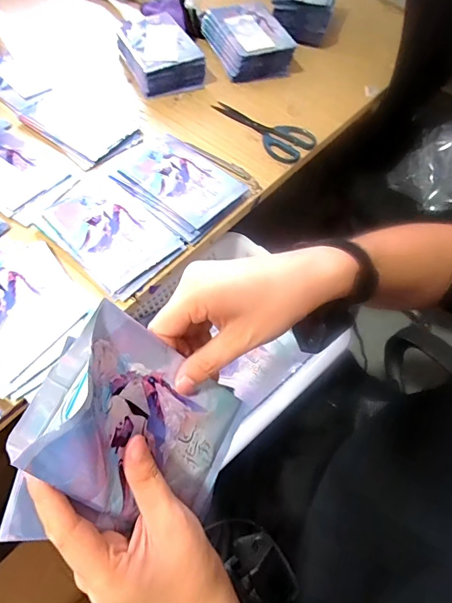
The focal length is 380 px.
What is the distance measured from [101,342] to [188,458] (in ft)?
0.417

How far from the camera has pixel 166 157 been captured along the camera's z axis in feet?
1.912

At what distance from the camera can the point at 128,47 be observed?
70.0 cm

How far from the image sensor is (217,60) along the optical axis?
0.756 m

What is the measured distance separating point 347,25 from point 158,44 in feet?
1.716

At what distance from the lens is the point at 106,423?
244 mm

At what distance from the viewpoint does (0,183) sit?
0.552 metres

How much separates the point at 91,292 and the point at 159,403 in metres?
0.243

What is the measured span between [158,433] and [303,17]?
87.8 cm

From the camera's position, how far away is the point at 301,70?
2.596ft

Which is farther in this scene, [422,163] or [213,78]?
[422,163]

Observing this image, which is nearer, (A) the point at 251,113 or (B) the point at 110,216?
(B) the point at 110,216

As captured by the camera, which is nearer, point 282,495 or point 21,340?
point 21,340

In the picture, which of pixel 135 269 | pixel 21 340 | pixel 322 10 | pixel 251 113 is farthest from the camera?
pixel 322 10

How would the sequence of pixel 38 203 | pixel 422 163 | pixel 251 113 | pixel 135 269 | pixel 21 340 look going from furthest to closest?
pixel 422 163 > pixel 251 113 > pixel 38 203 > pixel 135 269 > pixel 21 340

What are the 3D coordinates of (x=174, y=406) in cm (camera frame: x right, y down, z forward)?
(-4.1, 8.0, 28.7)

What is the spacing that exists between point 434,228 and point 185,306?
1.015 feet

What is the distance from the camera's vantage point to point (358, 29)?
94.3 cm

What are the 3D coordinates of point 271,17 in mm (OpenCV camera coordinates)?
(89, -575, 769)

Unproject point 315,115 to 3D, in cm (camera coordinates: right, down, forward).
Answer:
(17.5, -36.8, 75.9)

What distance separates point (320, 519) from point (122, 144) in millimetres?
601

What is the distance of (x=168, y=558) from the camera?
0.800 ft

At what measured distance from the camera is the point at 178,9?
0.754 meters
